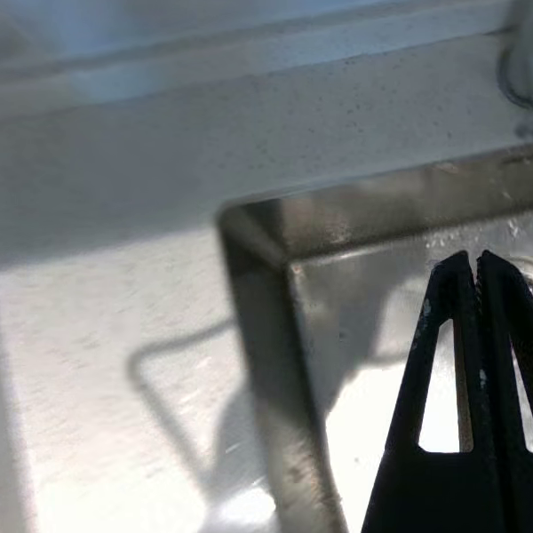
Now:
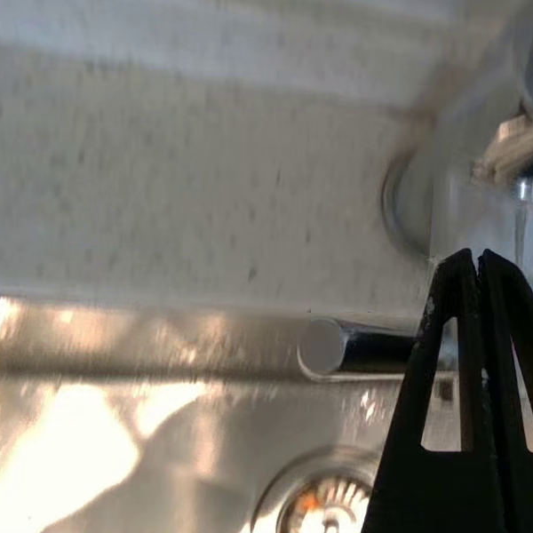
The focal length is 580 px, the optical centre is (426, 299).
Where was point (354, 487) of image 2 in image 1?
hidden
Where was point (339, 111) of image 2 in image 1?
[465, 43]
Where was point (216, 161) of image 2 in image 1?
[413, 90]
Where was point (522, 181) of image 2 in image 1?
out of view
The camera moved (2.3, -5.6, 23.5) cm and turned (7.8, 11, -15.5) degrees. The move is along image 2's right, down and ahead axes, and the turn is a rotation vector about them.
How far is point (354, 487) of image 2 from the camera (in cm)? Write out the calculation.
Match in image 1: hidden, so can't triangulate
Depth ≈ 44.1 cm
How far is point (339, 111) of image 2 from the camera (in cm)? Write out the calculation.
Match in image 1: (465, 43)
Lens distortion: small
With the camera's turn undone = (465, 43) rotated by (-7.8, -11, 15.5) degrees = (409, 137)
Shift in x = 409 − 339 = 70 px
Pixels from centre = 409 − 426 = -17 px
Depth = (focal length × move right − pixels from centre × move ahead) ÷ shift = (580 × 2.3 − (-17) × 23.5) ÷ 70 = (1334 − (-399.5)) ÷ 70 = 1733.5 ÷ 70 = 24.8 cm
